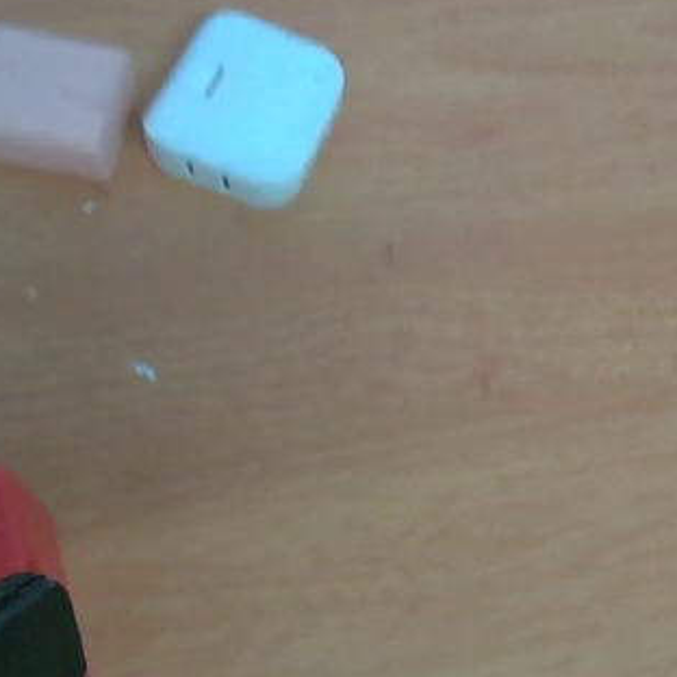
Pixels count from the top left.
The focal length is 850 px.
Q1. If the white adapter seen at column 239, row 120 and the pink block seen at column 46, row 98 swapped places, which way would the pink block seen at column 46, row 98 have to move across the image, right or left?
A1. right

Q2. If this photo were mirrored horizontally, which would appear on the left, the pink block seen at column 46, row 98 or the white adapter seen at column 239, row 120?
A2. the white adapter

